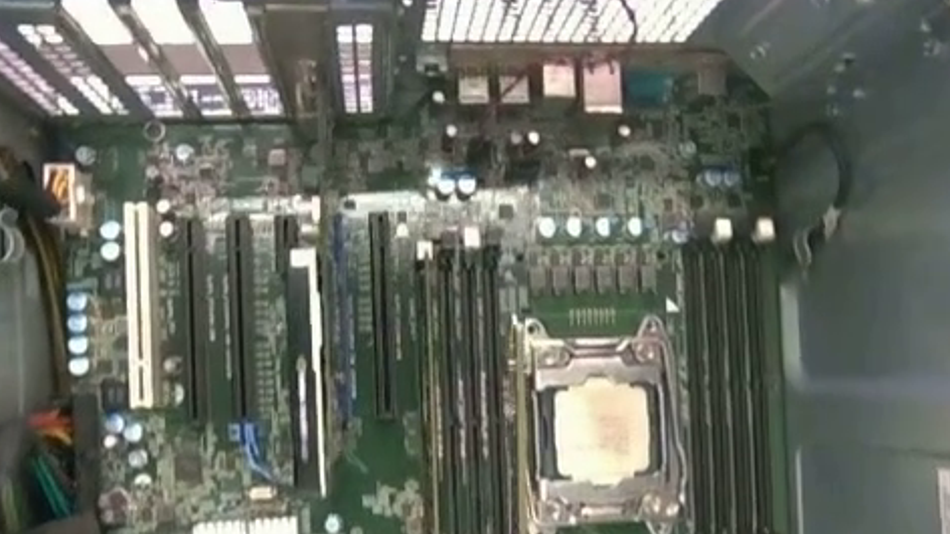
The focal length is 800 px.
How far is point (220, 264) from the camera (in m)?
0.348
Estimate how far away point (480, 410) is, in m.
0.358
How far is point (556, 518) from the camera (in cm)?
35.7
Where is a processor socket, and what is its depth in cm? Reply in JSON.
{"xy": [604, 395], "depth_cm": 35.9}
